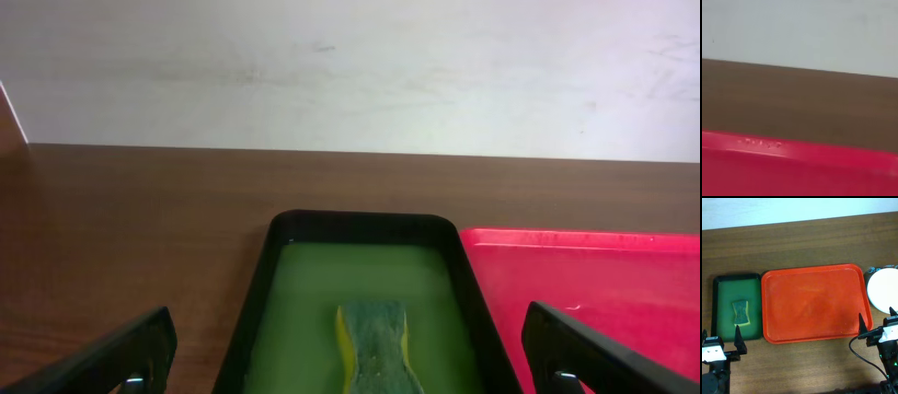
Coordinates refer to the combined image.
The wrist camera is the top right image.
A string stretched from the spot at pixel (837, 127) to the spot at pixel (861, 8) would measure 9 inches.
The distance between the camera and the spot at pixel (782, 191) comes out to 14 inches.
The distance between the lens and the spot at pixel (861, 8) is 23 inches.
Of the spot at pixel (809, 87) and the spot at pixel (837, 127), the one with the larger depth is the spot at pixel (809, 87).
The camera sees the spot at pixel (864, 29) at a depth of 23 inches.
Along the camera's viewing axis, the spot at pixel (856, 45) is 24 inches out.
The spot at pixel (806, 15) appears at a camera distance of 24 inches.
